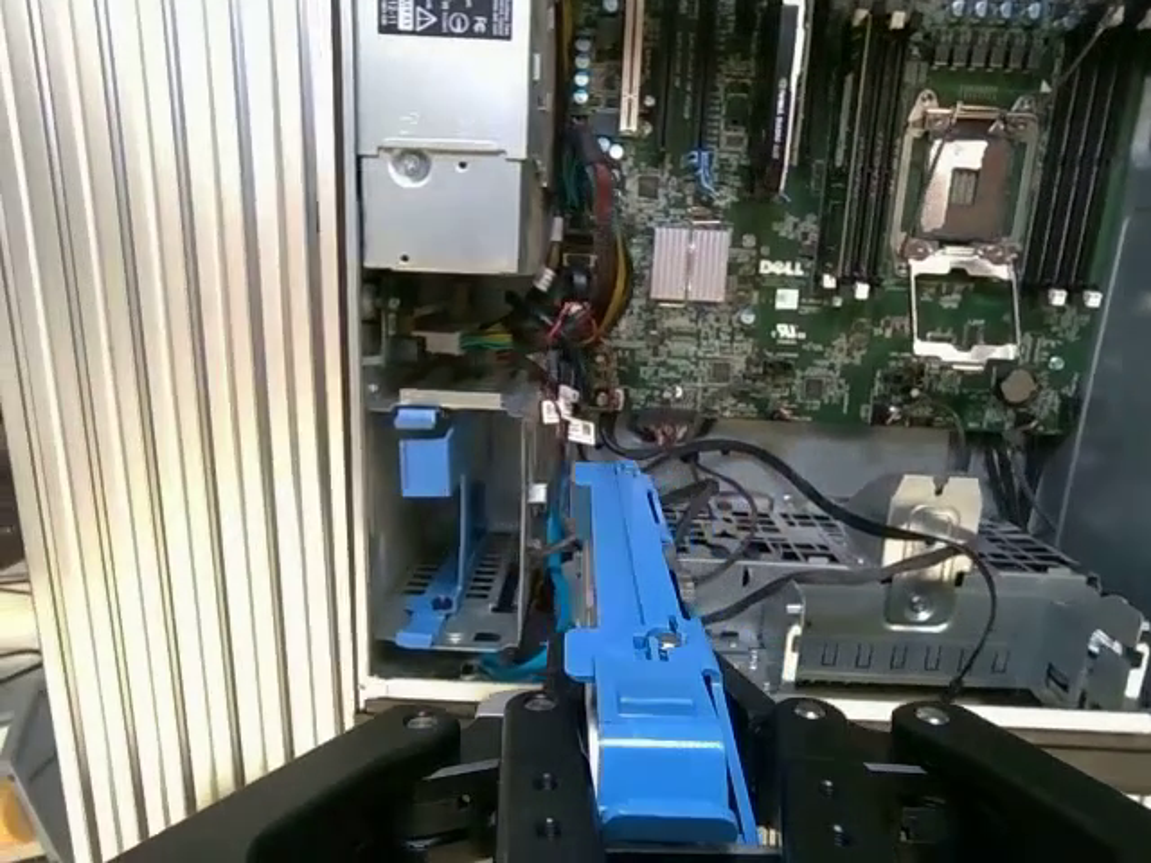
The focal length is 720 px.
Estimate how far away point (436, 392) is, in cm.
31.2
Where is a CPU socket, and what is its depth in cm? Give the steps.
Pixel: (968, 157)
Edge pixels: (948, 364), (972, 104)
Size in the image = sqrt((972 - 948)^2 + (364 - 104)^2) = 261 px
Real size: about 15.0 cm
Distance from the camera = focal length * real size / size in the image = 720 * 15.0 / 261 = 41.4 cm
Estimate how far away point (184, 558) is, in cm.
52.2
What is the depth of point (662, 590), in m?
0.15
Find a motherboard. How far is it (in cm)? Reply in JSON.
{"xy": [869, 196], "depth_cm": 41.9}
